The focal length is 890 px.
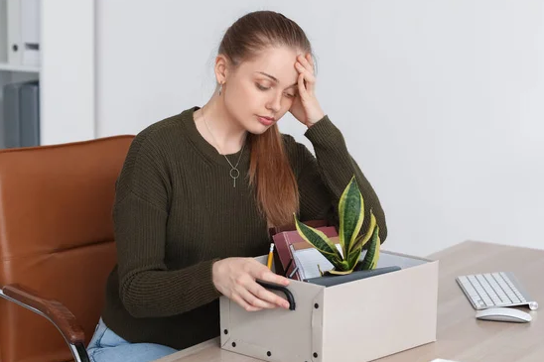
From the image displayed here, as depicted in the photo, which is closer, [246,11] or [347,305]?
[347,305]

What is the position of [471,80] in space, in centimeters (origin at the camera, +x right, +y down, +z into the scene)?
(67, -34, 299)

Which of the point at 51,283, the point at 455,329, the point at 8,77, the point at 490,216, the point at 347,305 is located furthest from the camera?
the point at 8,77

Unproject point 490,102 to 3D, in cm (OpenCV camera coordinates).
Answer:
(73, -26, 297)

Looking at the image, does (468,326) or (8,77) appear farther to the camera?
(8,77)

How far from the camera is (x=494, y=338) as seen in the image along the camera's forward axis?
1635mm

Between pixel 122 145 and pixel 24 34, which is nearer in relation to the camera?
pixel 122 145

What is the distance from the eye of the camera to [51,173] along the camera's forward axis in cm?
207

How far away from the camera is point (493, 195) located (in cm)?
300

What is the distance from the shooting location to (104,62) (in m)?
3.69

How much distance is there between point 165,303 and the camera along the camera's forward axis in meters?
1.61

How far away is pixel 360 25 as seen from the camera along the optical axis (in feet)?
10.3

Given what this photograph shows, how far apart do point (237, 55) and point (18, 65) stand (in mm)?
1942

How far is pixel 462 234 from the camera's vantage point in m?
3.08

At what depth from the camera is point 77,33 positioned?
353 centimetres

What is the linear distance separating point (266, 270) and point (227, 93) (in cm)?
49

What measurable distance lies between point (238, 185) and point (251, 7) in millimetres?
1613

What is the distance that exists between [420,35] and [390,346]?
5.69ft

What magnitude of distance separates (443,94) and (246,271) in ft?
5.73

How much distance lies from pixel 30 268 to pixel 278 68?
29.5 inches

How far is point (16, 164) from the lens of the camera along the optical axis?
6.61 ft

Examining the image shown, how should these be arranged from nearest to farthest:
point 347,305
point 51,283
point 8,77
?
point 347,305 → point 51,283 → point 8,77

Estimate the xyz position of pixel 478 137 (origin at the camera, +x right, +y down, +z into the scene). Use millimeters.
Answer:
(700, -148, 3000)
